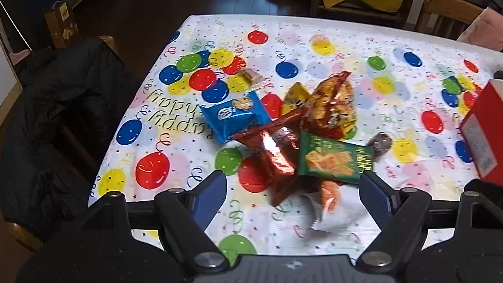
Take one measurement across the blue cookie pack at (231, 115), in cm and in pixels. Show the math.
Physical size ~ 7.5 cm
Opposite edges: (209, 126), (261, 102)
Apparent size = sqrt((261 - 209)**2 + (126 - 102)**2) = 57 px
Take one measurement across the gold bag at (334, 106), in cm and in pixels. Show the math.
Physical size ~ 6.3 cm
Opposite edges: (304, 110), (354, 104)
Apparent size = sqrt((354 - 304)**2 + (110 - 104)**2) = 50 px
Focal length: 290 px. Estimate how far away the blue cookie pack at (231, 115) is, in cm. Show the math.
Distance = focal length * physical size / apparent size = 290 * 7.5 / 57 = 38.2 cm
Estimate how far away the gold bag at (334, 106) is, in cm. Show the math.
Distance = focal length * physical size / apparent size = 290 * 6.3 / 50 = 36.5 cm
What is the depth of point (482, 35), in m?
0.883
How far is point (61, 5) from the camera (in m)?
1.474
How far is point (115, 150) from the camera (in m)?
0.324
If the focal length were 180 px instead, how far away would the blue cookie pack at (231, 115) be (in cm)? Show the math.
Distance = focal length * physical size / apparent size = 180 * 7.5 / 57 = 23.7 cm
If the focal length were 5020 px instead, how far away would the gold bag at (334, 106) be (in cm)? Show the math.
Distance = focal length * physical size / apparent size = 5020 * 6.3 / 50 = 632.5 cm
